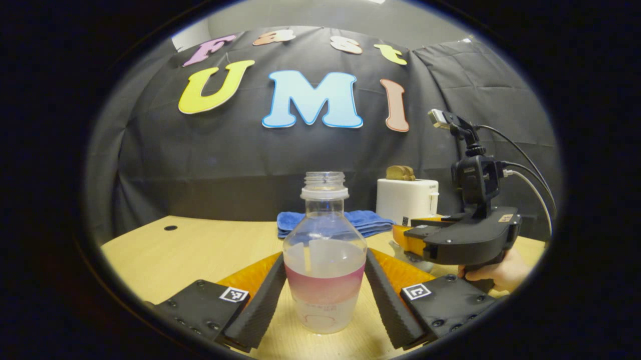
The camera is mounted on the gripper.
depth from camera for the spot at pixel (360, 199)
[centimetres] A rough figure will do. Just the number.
59
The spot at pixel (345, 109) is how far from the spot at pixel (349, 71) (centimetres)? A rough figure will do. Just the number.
26
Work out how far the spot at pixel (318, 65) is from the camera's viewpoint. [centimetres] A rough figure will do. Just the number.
53
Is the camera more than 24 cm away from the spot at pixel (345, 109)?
Yes
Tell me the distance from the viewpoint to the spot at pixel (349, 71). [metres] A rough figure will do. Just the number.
0.55
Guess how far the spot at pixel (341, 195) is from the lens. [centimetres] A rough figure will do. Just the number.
11
